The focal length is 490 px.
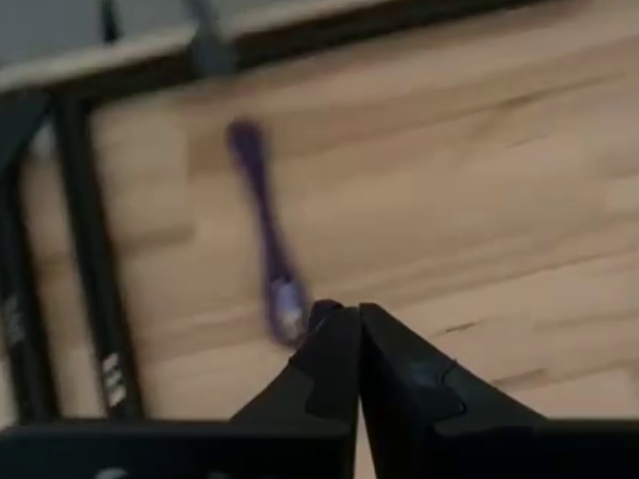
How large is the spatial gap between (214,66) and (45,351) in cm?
21.4

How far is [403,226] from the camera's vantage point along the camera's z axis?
0.32 m

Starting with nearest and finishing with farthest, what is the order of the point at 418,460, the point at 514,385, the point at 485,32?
the point at 418,460 < the point at 514,385 < the point at 485,32

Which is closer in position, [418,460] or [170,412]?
[418,460]

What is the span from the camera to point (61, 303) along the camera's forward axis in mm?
311

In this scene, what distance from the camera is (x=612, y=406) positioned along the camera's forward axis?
30.7cm

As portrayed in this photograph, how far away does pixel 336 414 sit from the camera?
6.0 centimetres

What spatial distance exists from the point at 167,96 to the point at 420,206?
0.19m

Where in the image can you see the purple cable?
(263, 226)

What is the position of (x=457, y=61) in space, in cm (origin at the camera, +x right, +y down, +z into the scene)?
(9.5, -12.2, 33.2)

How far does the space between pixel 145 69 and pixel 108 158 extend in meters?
0.07

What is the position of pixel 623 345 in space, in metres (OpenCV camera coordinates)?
(0.197, 0.069, 0.311)

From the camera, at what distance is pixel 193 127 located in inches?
12.95

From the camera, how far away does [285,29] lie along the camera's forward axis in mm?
322

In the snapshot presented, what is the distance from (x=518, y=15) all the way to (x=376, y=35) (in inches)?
3.93

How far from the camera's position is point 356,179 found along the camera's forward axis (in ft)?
1.06

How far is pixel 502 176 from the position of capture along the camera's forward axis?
0.32 m

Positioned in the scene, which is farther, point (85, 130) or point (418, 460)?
point (85, 130)
